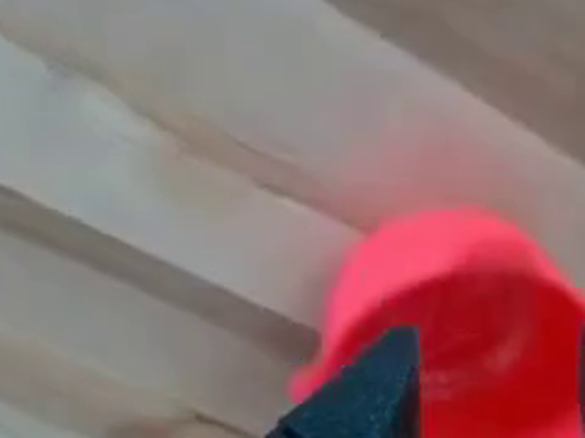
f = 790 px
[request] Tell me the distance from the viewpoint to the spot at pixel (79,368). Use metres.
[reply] 0.258
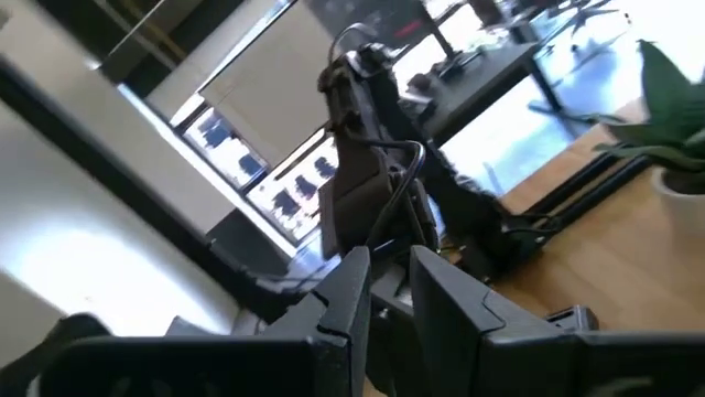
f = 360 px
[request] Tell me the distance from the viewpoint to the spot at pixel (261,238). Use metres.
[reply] 3.715
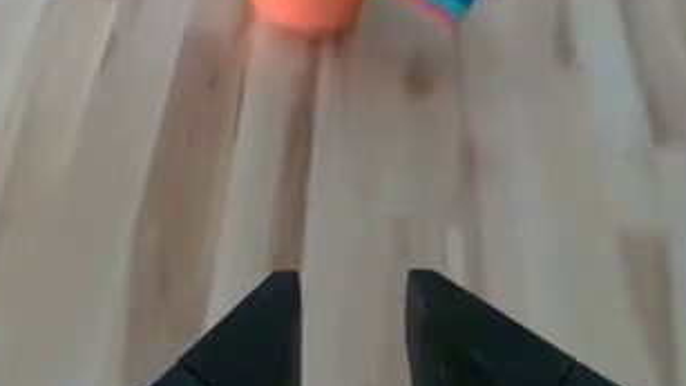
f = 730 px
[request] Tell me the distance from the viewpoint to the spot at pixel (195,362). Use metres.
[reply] 0.074
